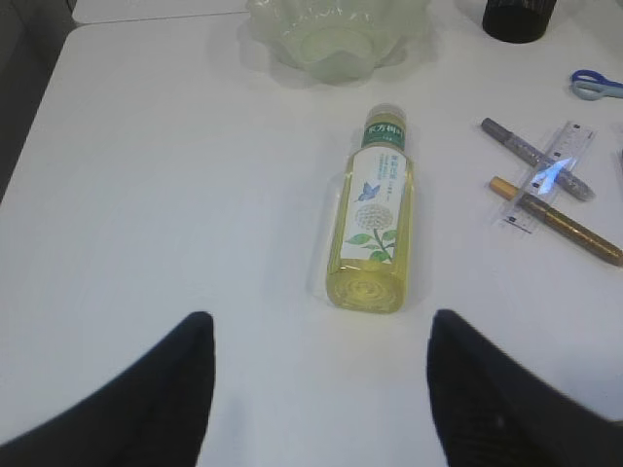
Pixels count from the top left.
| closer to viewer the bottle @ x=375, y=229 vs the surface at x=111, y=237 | the bottle @ x=375, y=229 |
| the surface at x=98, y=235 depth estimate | 44.3cm |
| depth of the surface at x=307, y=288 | 40.1cm |
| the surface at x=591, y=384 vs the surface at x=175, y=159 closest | the surface at x=591, y=384 |
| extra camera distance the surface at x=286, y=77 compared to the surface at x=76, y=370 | 21.4cm |
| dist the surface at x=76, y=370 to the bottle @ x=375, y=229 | 25.0cm |
